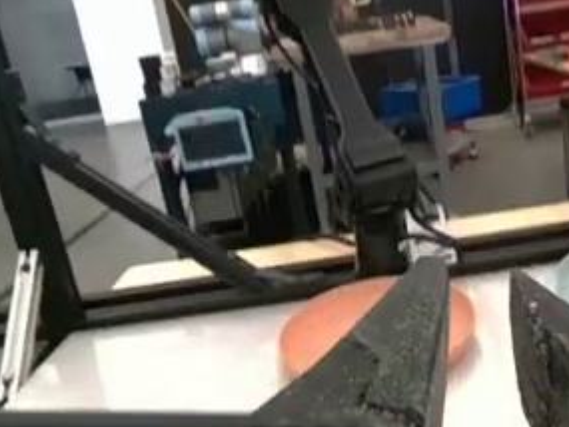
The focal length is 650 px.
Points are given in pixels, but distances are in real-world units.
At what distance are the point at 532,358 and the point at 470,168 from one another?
3.708 metres

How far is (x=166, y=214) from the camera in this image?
0.718m

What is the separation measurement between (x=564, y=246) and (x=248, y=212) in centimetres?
233.6

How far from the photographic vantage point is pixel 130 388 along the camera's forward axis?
62.1 centimetres

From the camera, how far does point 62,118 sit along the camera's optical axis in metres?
5.055

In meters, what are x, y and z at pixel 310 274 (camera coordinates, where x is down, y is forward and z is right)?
(0.067, 0.734, 0.032)

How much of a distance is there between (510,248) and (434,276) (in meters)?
0.643

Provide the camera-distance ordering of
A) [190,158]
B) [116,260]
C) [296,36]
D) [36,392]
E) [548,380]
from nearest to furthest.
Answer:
1. [548,380]
2. [36,392]
3. [296,36]
4. [190,158]
5. [116,260]

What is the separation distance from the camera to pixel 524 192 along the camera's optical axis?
312.1 centimetres

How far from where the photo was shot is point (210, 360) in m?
0.638

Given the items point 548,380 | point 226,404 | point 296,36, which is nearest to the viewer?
point 548,380

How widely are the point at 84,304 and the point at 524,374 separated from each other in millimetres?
749

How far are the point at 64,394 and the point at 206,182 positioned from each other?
229.7 cm

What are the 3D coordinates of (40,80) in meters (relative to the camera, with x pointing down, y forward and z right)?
(-0.977, 5.022, -1.728)

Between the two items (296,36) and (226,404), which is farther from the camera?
(296,36)

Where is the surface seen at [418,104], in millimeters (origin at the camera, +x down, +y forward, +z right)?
(-589, 3411, 728)

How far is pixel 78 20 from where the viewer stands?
488.3cm

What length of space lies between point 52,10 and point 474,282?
4.831 m

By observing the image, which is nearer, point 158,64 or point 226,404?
point 226,404

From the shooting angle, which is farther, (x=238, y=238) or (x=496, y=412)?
(x=238, y=238)

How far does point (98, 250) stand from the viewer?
3.571 meters

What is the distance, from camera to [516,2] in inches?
139.86

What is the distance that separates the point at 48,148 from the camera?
2.272ft
